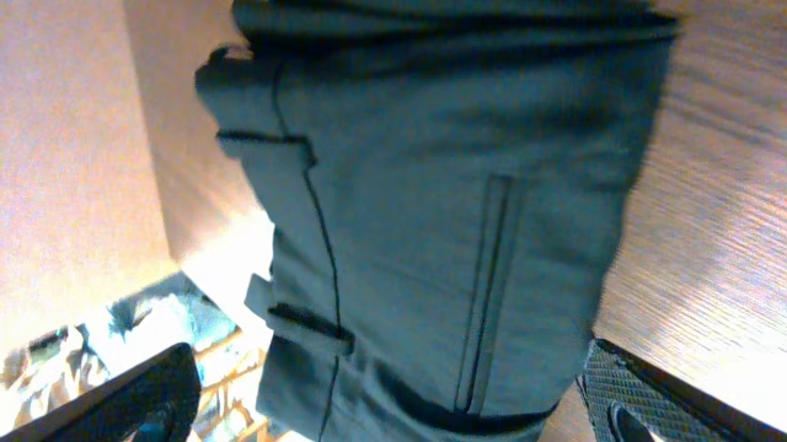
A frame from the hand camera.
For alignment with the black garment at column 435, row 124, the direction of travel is right.
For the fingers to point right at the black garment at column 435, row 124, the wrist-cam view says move up.
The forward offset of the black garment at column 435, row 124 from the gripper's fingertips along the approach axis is 6.1cm.
